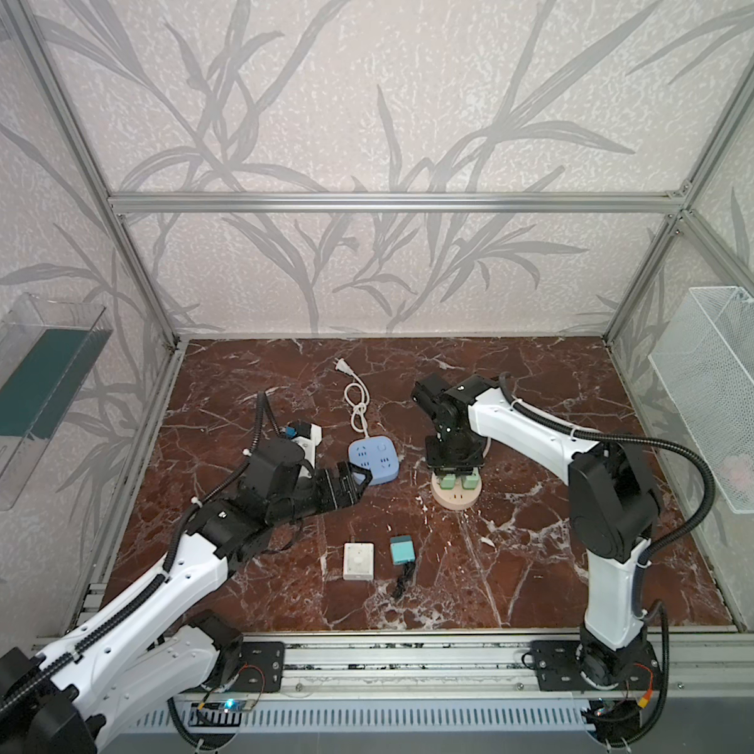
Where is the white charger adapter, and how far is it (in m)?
(359, 559), 0.840 m
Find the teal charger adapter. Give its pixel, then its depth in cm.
(401, 546), 86.9 cm
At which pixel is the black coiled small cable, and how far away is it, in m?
(409, 569), 0.841 m
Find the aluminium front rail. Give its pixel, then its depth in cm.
(709, 665), 76.8 cm
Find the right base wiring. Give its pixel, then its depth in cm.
(622, 721), 72.5 cm
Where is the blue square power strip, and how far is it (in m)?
(379, 455), 0.978 m
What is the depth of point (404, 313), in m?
1.230
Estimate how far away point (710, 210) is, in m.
0.931
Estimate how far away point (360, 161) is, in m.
0.925
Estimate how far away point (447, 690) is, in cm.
74.2
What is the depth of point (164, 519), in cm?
91.8
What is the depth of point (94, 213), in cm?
95.2
